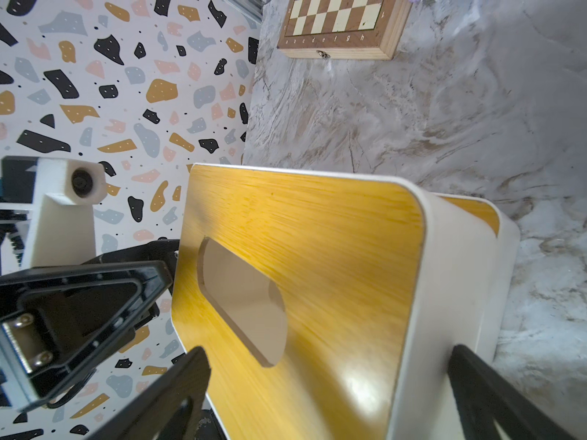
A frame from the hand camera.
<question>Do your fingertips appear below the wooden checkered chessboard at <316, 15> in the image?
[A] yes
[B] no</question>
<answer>[A]</answer>
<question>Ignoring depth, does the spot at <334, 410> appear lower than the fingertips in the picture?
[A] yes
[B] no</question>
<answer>[A]</answer>
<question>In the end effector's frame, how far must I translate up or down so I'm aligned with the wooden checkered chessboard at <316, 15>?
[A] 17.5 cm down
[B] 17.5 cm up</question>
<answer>[B]</answer>
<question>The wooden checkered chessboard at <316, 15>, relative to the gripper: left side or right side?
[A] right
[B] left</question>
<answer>[B]</answer>
